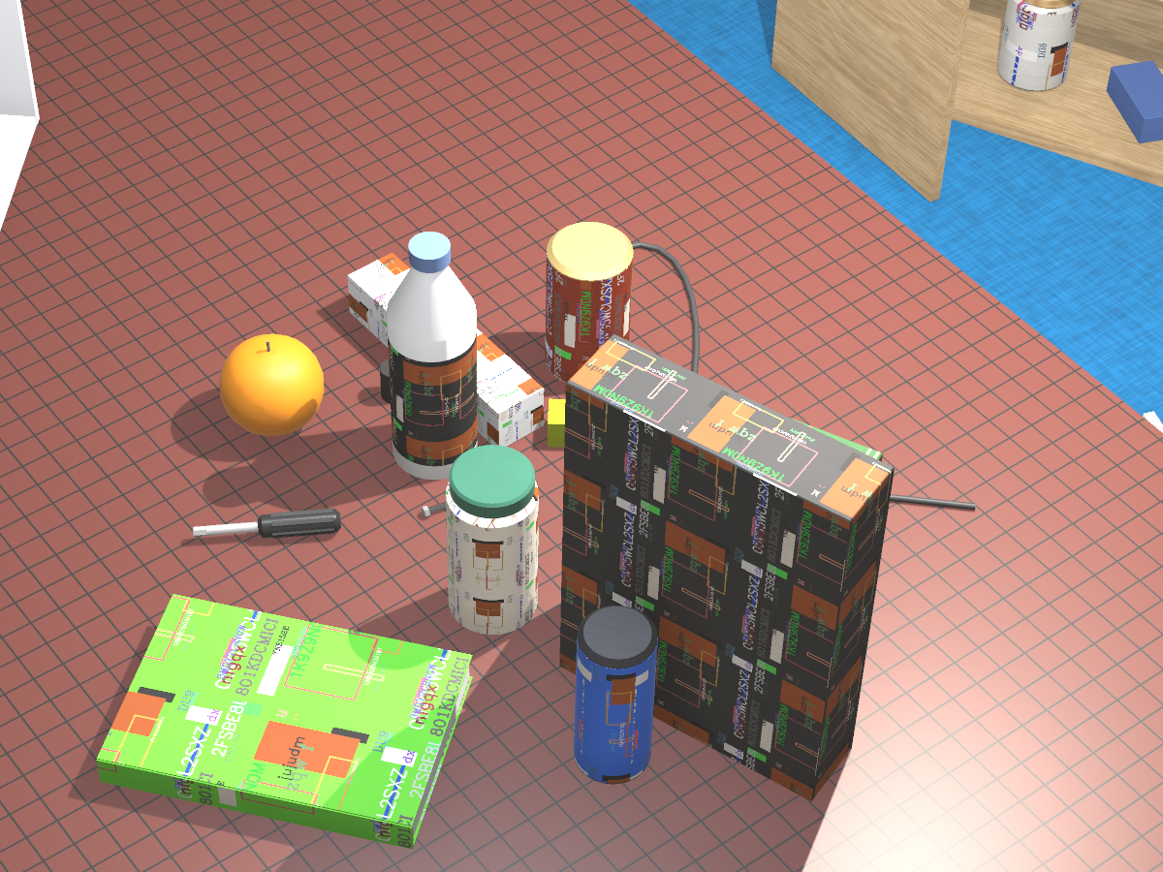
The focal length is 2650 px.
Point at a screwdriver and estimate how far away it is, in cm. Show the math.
Location: (281, 524)
Endpoints: (193, 531), (339, 520)
Span in the image = sqrt((339 - 193)^2 + (531 - 520)^2) = 146 px
Real span ≈ 10.8 cm
Distance = focal length * real span / span in the image = 2650 * 10.8 / 146 = 196.0 cm
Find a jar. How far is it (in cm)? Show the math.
Location: (492, 540)
Endpoints: (447, 539), (537, 539)
Span in the image = 537 - 447 = 90 px
Real span ≈ 6.3 cm
Distance = focal length * real span / span in the image = 2650 * 6.3 / 90 = 185.5 cm
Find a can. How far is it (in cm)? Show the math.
Location: (585, 294)
Endpoints: (546, 301), (630, 303)
Span in the image = sqrt((630 - 546)^2 + (303 - 301)^2) = 84 px
Real span ≈ 6.4 cm
Distance = focal length * real span / span in the image = 2650 * 6.4 / 84 = 201.9 cm
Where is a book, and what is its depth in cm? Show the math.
Location: (288, 720)
Endpoints: (130, 684), (445, 752)
Span in the image = sqrt((445 - 130)^2 + (752 - 684)^2) = 322 px
Real span ≈ 22.6 cm
Distance = focal length * real span / span in the image = 2650 * 22.6 / 322 = 186.0 cm
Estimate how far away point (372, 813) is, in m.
1.761
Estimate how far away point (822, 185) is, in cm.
225.2
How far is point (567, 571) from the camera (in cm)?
180.4
